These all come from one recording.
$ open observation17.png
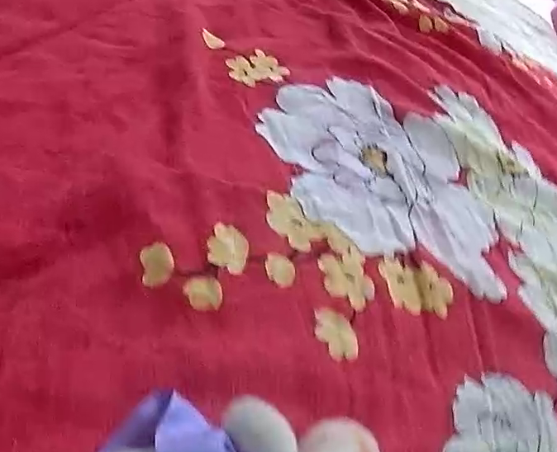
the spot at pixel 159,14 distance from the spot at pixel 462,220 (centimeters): 22.5
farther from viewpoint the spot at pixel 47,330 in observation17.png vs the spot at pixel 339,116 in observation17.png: spot at pixel 339,116 in observation17.png
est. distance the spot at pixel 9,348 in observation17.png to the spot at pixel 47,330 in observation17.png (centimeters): 1.5
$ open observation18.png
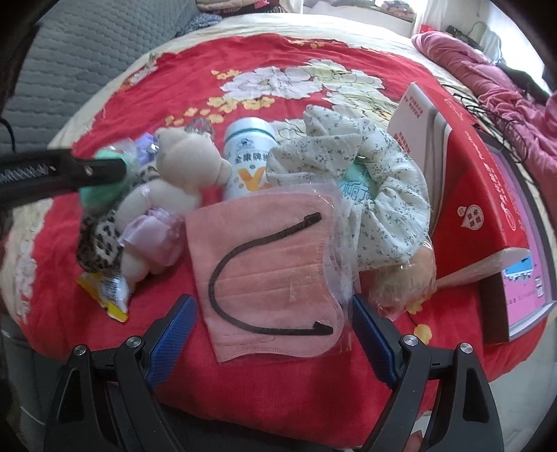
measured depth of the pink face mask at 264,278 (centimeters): 11.0
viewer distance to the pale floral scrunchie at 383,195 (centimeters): 11.1
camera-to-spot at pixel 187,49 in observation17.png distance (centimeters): 28.8
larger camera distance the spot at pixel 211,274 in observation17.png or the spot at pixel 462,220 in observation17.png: spot at pixel 462,220 in observation17.png
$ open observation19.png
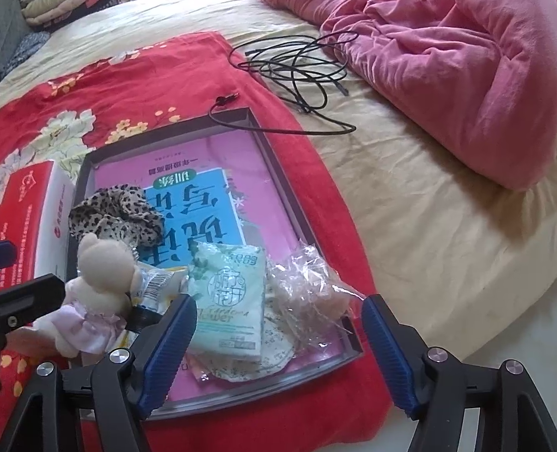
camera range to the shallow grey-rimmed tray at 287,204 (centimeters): 27.1
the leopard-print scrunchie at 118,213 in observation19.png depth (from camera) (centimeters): 23.6
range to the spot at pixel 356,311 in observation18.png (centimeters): 10.0
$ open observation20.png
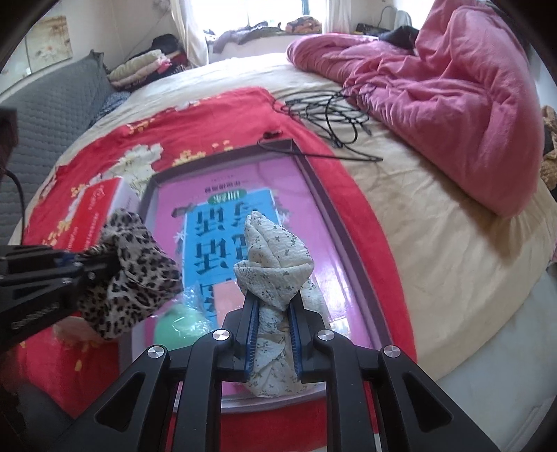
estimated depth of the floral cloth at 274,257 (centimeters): 11.2
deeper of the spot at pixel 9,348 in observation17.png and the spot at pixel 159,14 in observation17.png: spot at pixel 159,14 in observation17.png
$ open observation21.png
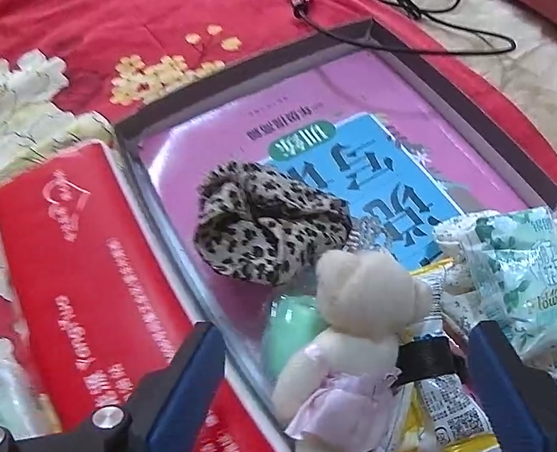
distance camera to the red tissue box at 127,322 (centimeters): 16.1
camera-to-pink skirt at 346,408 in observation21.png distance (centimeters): 16.2
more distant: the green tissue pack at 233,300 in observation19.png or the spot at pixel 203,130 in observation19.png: spot at pixel 203,130 in observation19.png
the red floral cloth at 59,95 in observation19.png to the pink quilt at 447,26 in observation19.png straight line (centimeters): 76.0
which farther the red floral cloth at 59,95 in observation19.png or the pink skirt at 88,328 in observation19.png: red floral cloth
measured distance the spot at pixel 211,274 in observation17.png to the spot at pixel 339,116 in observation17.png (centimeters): 16.0
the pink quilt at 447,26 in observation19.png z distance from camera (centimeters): 28.8
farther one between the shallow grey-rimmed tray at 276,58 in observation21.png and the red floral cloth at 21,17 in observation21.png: red floral cloth
